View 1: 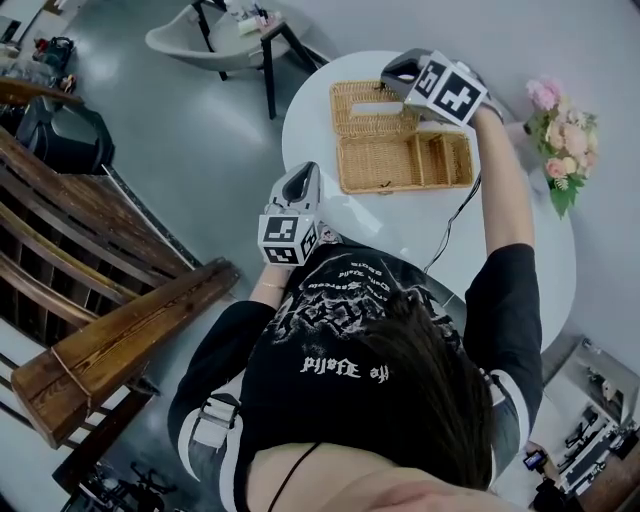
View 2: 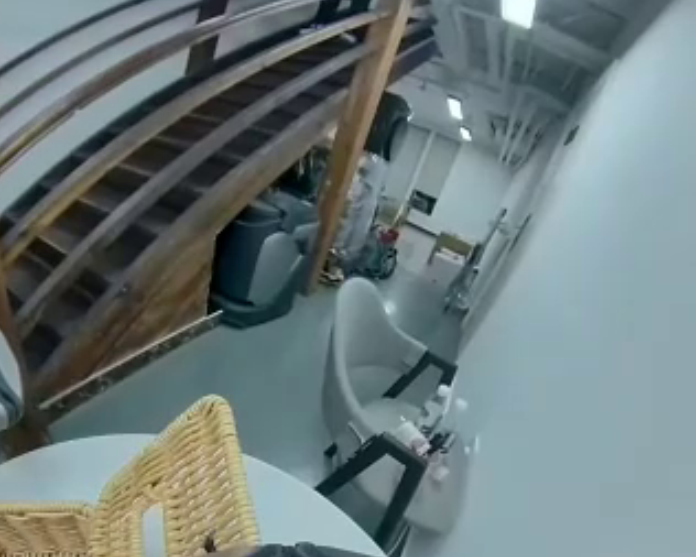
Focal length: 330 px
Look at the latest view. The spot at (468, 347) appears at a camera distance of 2.26 m.
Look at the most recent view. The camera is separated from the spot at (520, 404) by 0.88 m.
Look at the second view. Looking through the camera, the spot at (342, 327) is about 0.74 m away.
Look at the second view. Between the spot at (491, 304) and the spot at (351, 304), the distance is 1.82 m.
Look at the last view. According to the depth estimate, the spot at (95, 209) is 1.41 m from the camera.
